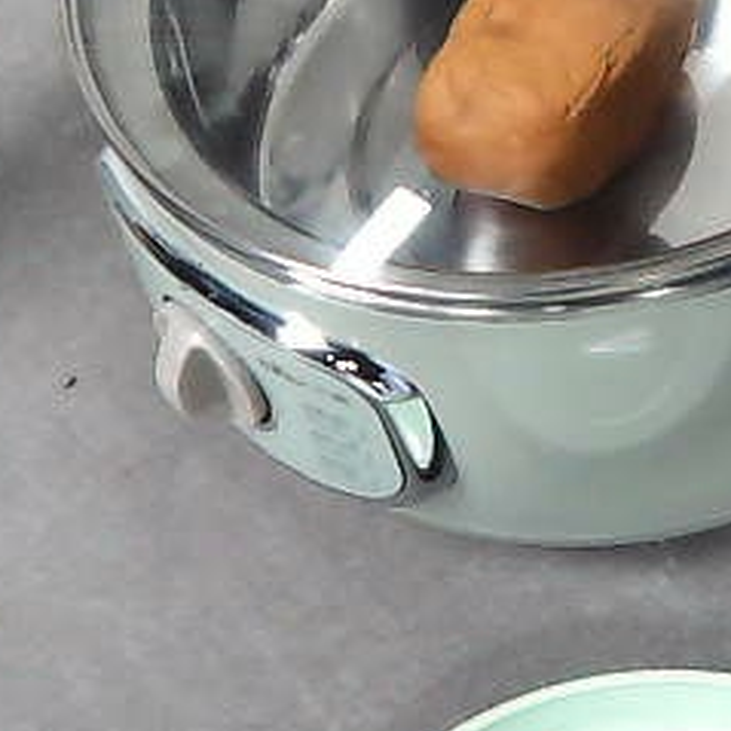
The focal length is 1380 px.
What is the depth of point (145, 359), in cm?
46.3
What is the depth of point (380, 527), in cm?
41.3
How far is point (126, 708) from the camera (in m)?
0.409
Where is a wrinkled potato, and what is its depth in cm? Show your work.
Position in the image: (549, 84)
Endpoints: (462, 4), (661, 111)
Apparent size = √((661 − 462)² + (111 − 4)²) = 226 px
Physical size ≈ 6.1 cm
Depth = focal length × physical size / apparent size = 1380 × 6.1 / 226 = 37.2 cm
